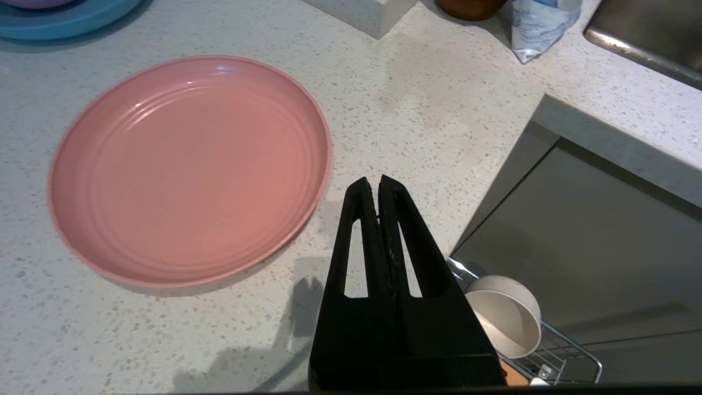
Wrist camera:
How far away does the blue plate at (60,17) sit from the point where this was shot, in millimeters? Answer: about 347 mm
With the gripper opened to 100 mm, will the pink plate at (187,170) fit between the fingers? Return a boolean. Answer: false
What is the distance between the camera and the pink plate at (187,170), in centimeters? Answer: about 29.0 cm
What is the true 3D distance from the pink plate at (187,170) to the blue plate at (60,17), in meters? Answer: about 0.223 m
